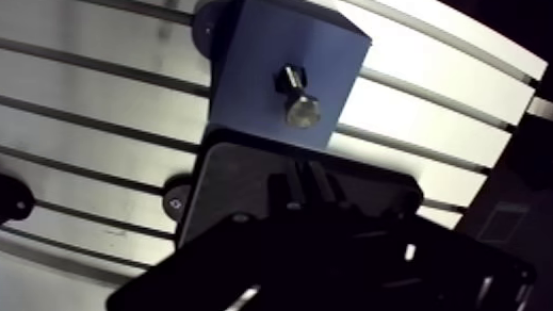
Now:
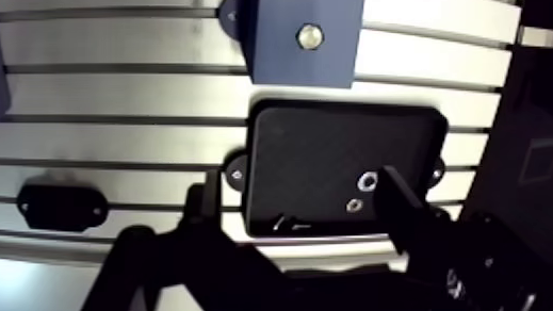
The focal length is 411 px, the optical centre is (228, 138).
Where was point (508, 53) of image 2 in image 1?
[508, 135]
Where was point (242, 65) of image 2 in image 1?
[206, 86]
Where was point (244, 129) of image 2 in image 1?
[193, 156]
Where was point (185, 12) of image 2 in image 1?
[155, 11]
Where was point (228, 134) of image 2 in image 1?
[174, 157]
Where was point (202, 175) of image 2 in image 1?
[139, 194]
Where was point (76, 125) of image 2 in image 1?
[12, 109]
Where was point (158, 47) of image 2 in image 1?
[116, 44]
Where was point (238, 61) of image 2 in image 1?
[202, 80]
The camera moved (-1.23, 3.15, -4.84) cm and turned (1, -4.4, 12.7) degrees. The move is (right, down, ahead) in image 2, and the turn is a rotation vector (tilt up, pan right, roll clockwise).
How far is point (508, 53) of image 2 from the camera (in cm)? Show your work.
Same point in image 1: (508, 135)
Lens distortion: too large to triangulate
Depth ≈ 35.4 cm
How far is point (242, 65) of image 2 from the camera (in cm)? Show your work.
Same point in image 1: (206, 86)
Lens distortion: small
Corrected for the turn = (206, 86) rotated by (-1, 4.4, -12.7) degrees = (227, 96)
Parallax in y = 96 − 65 = 31 px
Pixels from centre = 96 − 138 = -42 px
Depth = (focal length × move down − pixels from centre × move ahead) / parallax = (411 × 3.15 − (-42) × (-4.84)) / 31 = (1294.65 − 203.28) / 31 = 1091.37 / 31 = 35.2 cm
